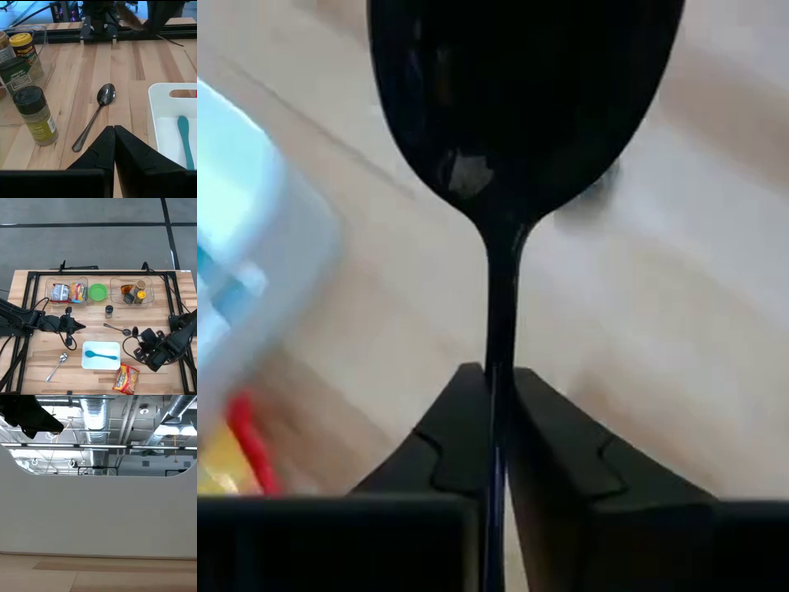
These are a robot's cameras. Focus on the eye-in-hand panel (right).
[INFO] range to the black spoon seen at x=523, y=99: 8.6 centimeters
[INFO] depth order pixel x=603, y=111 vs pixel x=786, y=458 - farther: Pixel x=786, y=458
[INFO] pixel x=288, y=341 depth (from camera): 24.6 centimeters
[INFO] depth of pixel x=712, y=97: 24.2 centimeters
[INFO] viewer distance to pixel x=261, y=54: 26.9 centimeters
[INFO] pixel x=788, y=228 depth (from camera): 23.2 centimeters
